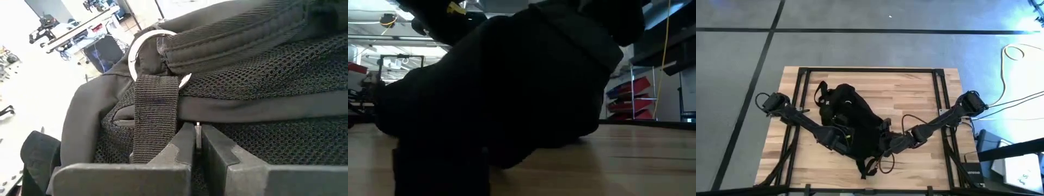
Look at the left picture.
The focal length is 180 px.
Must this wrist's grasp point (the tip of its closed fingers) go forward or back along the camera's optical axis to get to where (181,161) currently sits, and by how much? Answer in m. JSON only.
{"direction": "back", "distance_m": 0.050}

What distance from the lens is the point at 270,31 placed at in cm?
11.3

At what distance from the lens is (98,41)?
277.5 cm

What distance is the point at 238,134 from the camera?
113mm

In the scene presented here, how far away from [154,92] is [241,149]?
0.231 feet

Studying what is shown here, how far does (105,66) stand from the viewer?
294.7 cm

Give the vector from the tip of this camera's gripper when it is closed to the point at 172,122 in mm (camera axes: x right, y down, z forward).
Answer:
(-12, -4, 7)

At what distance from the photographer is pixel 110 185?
0.035m

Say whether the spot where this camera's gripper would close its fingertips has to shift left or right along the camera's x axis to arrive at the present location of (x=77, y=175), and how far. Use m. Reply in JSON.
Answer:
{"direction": "left", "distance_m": 0.029}

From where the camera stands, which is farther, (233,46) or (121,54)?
(121,54)

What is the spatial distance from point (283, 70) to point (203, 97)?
54 mm

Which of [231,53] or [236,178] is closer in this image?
[236,178]

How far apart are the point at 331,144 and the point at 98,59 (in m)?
3.171

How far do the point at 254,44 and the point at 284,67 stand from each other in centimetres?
2.5

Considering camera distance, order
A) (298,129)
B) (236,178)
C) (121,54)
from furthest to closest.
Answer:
(121,54), (298,129), (236,178)

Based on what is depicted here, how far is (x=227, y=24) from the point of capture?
11.3 cm

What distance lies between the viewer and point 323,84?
113 mm

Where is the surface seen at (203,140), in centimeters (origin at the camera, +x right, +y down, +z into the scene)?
(1.2, 1.8, 7.8)

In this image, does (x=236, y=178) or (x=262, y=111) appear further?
(x=262, y=111)

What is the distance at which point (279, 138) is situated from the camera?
0.362 feet

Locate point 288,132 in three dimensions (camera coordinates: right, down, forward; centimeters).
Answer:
(7.1, 2.1, 11.0)

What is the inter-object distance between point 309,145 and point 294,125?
15 mm

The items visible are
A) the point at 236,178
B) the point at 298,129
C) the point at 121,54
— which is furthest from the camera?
the point at 121,54

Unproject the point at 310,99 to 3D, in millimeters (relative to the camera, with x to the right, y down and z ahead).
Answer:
(87, -1, 112)

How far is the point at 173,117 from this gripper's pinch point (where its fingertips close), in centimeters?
1.6

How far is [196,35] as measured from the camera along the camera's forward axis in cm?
12.0

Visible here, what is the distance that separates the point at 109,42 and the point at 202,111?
308.8 cm
